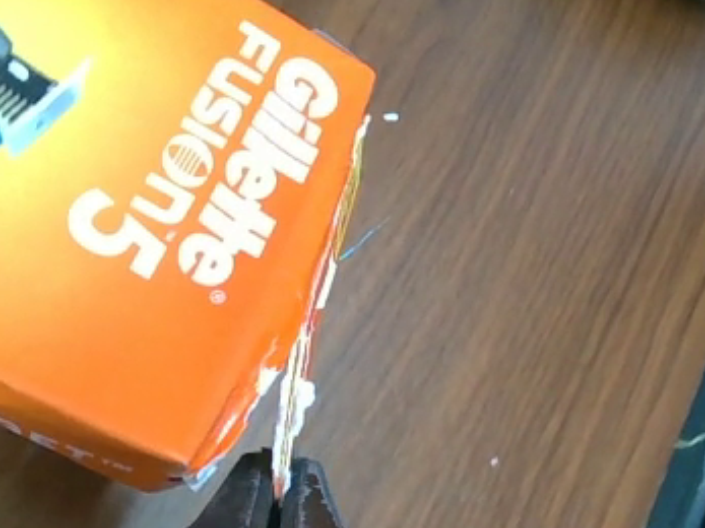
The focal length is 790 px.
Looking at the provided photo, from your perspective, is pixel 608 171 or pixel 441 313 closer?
pixel 441 313

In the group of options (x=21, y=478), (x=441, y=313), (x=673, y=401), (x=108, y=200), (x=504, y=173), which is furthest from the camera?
(x=673, y=401)

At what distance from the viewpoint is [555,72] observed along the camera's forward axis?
300 millimetres

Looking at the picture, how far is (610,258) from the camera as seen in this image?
296 millimetres

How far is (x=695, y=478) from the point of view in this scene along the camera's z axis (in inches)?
12.01

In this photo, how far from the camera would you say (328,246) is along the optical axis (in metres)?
0.156

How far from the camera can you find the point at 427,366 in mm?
240

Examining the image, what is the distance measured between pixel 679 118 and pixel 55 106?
27.2 centimetres

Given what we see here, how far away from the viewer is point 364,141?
245 mm

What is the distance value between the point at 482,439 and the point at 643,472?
76 millimetres

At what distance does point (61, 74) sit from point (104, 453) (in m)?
0.068

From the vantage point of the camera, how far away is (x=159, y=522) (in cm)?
18.6

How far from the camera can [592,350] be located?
0.920 feet

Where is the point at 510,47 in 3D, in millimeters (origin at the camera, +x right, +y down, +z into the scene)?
(56, -75, 289)

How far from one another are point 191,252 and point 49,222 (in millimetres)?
24

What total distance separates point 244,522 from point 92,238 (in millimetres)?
57

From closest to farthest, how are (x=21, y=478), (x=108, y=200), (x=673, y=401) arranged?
(x=108, y=200) → (x=21, y=478) → (x=673, y=401)

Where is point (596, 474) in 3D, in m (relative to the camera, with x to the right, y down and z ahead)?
(0.084, 0.073, 0.269)

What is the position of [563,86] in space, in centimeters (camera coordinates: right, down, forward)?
(7.7, -6.4, 30.0)

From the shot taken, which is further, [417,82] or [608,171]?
[608,171]

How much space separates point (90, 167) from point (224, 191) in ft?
0.079

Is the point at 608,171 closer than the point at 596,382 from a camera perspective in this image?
No

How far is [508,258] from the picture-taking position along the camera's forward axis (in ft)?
0.878
